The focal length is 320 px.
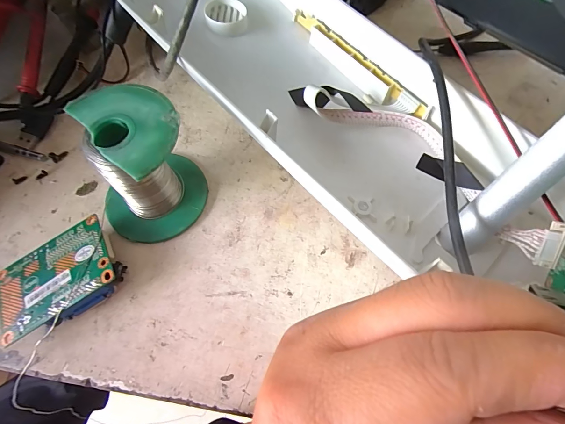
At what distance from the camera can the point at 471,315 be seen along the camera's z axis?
0.077 metres

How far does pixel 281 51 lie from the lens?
23.1 centimetres

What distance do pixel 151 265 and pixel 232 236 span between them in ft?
0.180

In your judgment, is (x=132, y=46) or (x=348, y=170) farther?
(x=132, y=46)

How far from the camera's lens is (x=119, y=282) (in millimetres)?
192

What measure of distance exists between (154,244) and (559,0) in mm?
235

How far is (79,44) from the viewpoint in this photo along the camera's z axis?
10.85 inches

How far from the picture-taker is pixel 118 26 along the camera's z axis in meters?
0.251

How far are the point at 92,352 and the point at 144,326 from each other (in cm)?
3.1

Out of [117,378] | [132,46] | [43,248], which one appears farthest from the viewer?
[132,46]

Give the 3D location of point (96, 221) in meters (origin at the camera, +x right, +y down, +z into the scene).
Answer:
(-0.117, 0.006, 0.200)

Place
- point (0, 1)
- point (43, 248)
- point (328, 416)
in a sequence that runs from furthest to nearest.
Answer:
point (0, 1) > point (43, 248) > point (328, 416)

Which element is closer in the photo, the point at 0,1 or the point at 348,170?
the point at 348,170

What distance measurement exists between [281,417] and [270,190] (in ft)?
0.531

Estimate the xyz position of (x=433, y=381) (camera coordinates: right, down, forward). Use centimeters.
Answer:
(3.3, 3.7, 6.7)

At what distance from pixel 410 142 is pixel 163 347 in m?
0.200

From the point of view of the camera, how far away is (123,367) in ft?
0.568

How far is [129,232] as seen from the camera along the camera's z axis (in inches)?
8.16

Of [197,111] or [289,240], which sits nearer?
[289,240]

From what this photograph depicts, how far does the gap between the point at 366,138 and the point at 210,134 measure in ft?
0.383

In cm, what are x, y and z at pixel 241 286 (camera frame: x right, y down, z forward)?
(-2.5, 4.6, 19.4)

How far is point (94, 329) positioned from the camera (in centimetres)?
18.2

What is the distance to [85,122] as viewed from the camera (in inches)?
6.73
